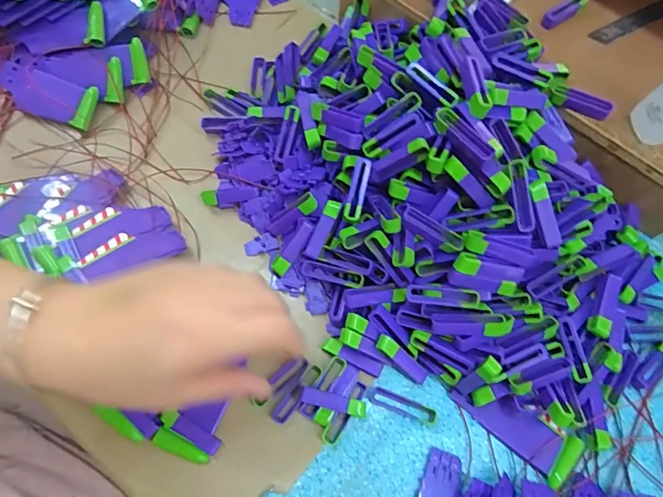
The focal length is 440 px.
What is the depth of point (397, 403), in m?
0.305
